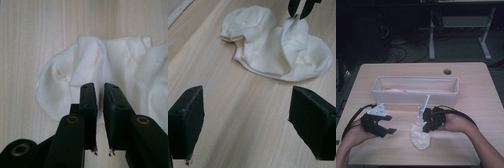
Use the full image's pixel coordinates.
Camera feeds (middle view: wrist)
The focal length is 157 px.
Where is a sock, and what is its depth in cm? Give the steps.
Location: (275, 50)
Opposite edges: (220, 32), (332, 56)
Span in the image = √((332 − 220)² + (56 − 32)²) = 115 px
True span ≈ 15.6 cm
Distance = focal length × true span / span in the image = 157 × 15.6 / 115 = 21.3 cm
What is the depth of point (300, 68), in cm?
20.3
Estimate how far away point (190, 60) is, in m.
0.207
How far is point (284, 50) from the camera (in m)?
0.187
